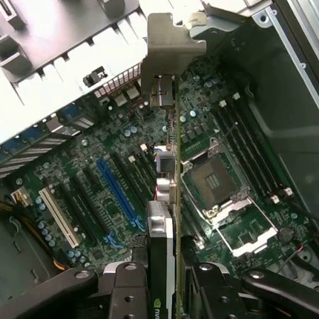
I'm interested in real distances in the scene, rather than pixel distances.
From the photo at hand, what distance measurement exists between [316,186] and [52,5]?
0.407m

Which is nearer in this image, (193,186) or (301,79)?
(301,79)

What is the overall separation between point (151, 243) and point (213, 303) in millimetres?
52

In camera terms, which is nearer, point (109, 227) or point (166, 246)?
point (166, 246)

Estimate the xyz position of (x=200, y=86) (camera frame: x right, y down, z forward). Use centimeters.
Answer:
(5.4, -9.7, 38.9)

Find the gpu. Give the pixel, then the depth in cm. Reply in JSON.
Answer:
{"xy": [161, 232], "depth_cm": 13.6}

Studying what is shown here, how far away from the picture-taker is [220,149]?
393mm

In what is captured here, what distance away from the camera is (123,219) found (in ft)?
1.270

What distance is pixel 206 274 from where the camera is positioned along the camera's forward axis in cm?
10.5

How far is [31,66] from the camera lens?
0.385 meters

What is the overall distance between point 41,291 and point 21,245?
281 millimetres

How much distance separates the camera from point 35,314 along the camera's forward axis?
79 millimetres

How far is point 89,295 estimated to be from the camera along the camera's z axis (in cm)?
9.5

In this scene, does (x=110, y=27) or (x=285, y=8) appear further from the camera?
(x=110, y=27)

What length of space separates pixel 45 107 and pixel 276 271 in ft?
1.199

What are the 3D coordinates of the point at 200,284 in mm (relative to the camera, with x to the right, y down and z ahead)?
(14, 41, 97)

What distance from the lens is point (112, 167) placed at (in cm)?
38.3

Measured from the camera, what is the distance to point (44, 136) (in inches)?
10.65
